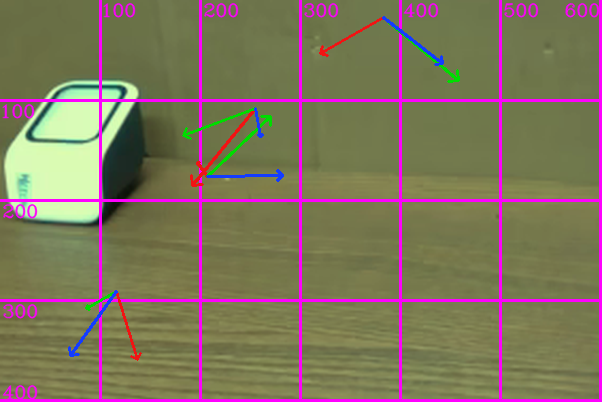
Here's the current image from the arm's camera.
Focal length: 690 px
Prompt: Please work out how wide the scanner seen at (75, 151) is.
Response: 11.8 cm.

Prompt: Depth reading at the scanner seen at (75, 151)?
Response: 55.7 cm.

